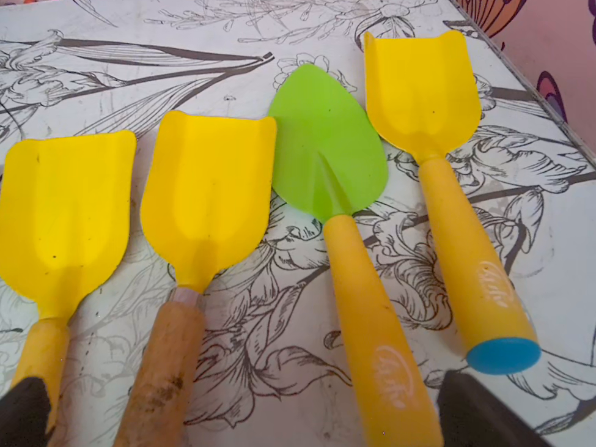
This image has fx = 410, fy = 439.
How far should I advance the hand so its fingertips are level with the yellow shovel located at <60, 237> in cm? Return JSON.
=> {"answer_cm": 11.2}
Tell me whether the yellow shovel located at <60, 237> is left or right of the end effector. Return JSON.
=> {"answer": "left"}
